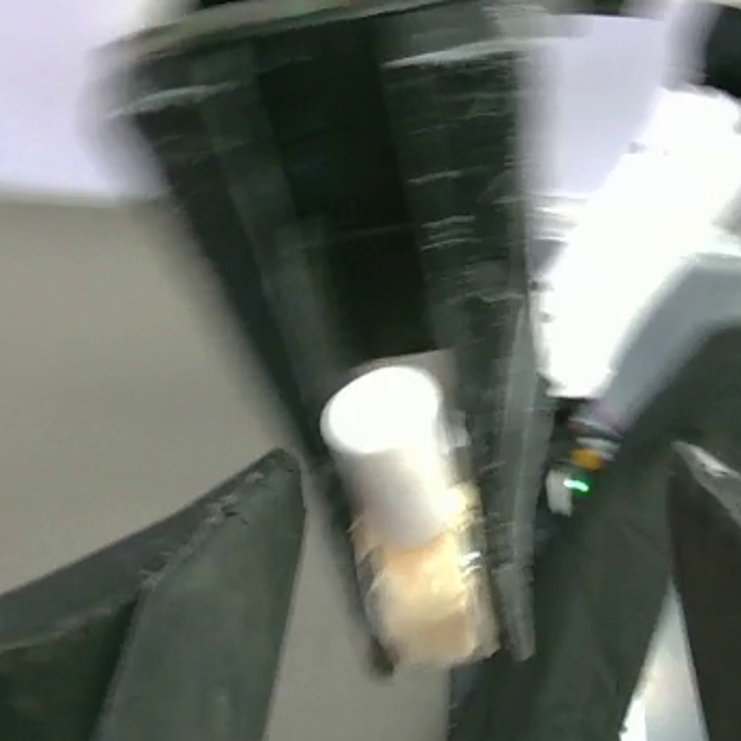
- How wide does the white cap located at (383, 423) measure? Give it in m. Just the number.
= 0.018
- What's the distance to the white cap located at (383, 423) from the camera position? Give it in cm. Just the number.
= 13.6
